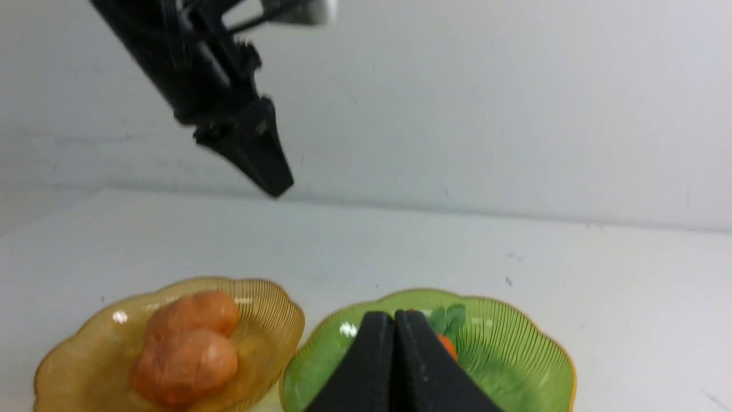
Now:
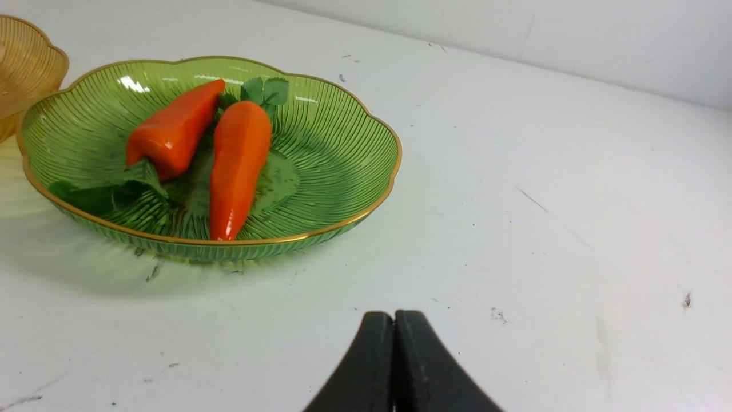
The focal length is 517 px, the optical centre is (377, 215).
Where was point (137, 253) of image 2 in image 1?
out of view
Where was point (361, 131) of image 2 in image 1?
[535, 348]
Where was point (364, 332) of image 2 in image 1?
on the gripper
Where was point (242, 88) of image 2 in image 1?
[428, 317]
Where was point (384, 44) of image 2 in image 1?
[544, 236]
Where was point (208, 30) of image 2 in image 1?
[393, 251]
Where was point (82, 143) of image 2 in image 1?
[317, 385]
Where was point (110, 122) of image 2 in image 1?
[334, 361]
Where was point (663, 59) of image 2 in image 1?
out of view
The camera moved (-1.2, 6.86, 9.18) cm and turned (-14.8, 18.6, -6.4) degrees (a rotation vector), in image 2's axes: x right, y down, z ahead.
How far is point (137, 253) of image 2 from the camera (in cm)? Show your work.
In image 1: out of view, so can't triangulate
Depth by eye ~ 31.3 cm
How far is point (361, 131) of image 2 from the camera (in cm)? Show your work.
In image 1: (535, 348)
Lens distortion: small
Without the rotation = (535, 348) rotated by (14.8, -18.6, 6.4) degrees = (352, 215)
Parallax in y = 215 - 131 = 84 px
Pixels from centre = 215 - 215 = 0 px
Depth = (focal length * move down - pixels from centre * move ahead) / parallax = (517 * 6.86 - 0 * 9.18) / 84 = (3546.62 - 0) / 84 = 3546.62 / 84 = 42.2 cm
